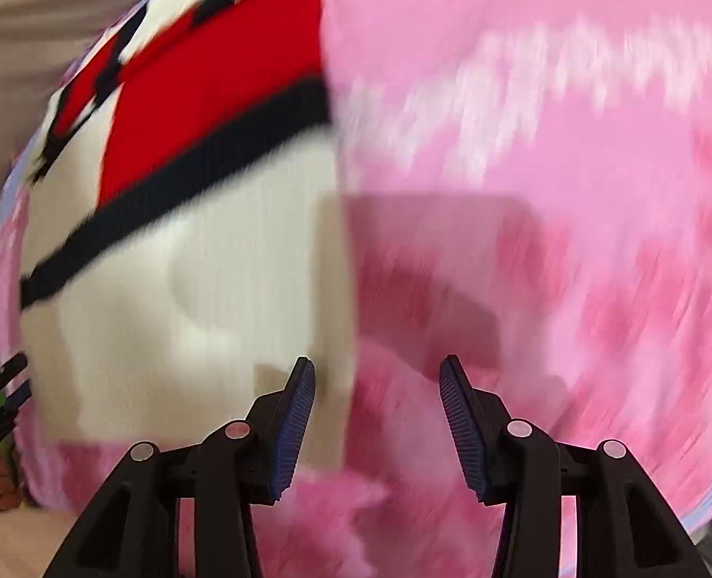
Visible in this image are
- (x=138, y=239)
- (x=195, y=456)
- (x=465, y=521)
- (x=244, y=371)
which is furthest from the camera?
(x=138, y=239)

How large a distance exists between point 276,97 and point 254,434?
0.186m

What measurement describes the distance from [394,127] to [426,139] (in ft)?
0.062

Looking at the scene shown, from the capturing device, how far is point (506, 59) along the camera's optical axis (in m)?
0.145

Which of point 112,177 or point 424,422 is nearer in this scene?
point 424,422

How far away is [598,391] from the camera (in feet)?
0.371

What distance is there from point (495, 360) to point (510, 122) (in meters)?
0.119

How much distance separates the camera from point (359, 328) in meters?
0.147

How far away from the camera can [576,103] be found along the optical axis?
0.430 feet

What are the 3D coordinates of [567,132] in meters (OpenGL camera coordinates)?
(0.108, 0.081, -0.131)

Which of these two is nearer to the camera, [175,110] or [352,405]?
[352,405]

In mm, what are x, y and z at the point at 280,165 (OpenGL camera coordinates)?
(-42, 66, -168)

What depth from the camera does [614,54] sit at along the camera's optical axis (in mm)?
124

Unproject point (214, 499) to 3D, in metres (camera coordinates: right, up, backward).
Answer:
(-0.030, -0.043, -0.054)

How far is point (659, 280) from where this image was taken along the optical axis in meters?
0.110

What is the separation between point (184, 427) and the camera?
16.9 cm

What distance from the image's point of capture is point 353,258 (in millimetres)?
152

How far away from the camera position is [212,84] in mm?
195

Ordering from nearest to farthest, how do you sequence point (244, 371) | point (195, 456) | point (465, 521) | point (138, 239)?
1. point (195, 456)
2. point (465, 521)
3. point (244, 371)
4. point (138, 239)

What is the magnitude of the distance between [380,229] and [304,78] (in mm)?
113

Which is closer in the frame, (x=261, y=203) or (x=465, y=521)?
(x=465, y=521)

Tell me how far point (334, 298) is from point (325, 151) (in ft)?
0.250

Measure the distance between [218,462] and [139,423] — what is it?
17.5cm
